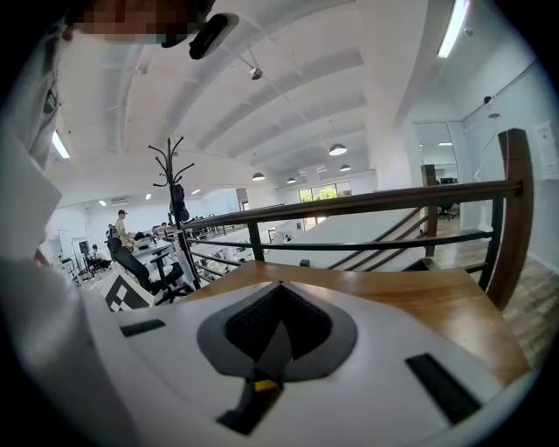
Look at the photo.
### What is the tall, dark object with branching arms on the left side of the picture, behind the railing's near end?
It is a coat stand with something dark hanging on it.

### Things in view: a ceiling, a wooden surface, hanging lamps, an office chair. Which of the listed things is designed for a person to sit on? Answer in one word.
Chair

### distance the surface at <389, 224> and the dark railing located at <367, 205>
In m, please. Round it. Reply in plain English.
A string stretched from the surface at <389, 224> to the dark railing located at <367, 205> would measure 1.7 m.

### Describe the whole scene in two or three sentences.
This is a wide-angle view of a bright, open indoor space with white walls and a high white ceiling with lights. A pale device with dark parts fills the foreground above a brown wooden surface, and a railing runs across the middle. Furniture and a person in a cap can be seen in the background on the left.

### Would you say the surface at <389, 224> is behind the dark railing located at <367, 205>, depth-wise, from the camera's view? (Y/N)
Y

